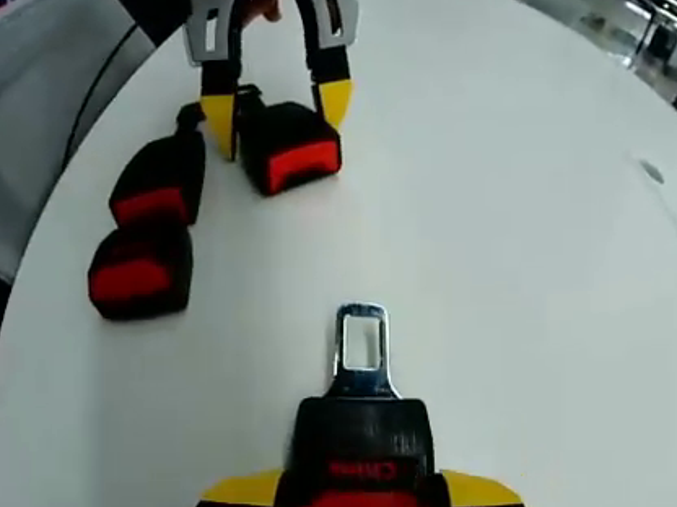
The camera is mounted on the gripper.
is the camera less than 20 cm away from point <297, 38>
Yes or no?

No

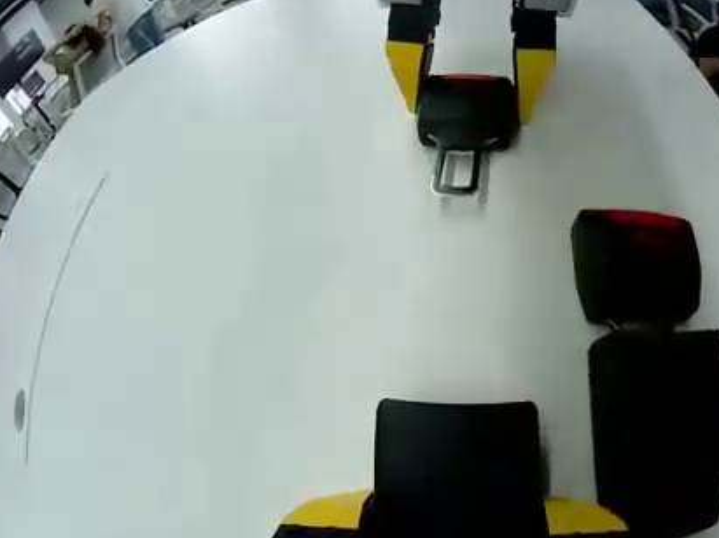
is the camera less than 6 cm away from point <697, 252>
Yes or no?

No

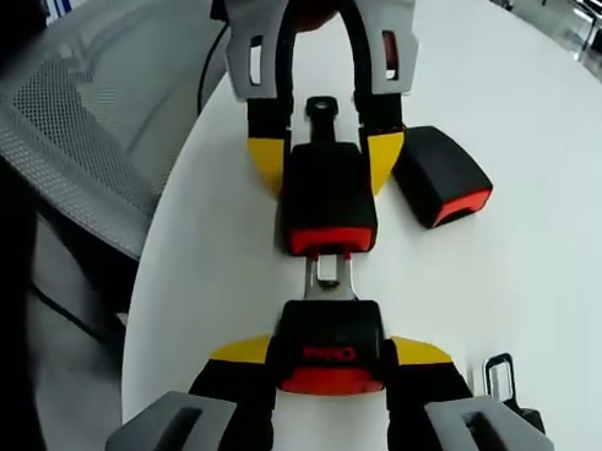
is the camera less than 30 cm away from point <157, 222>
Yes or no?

Yes

